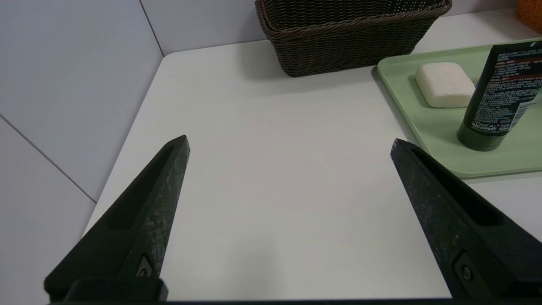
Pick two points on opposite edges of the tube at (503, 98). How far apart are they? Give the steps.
Physical span ≈ 12.4 cm
Endpoints: (482, 151), (527, 42)
Span in the image = √((527 - 482)² + (151 - 42)²) = 118 px
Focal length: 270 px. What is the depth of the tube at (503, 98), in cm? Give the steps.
Distance = focal length · physical span / span in the image = 270 · 12.4 / 118 = 28.4 cm
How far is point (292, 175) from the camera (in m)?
0.346
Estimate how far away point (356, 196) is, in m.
0.313
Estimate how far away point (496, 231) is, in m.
0.071
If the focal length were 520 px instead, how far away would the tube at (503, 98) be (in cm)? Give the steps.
Distance = focal length · physical span / span in the image = 520 · 12.4 / 118 = 54.6 cm
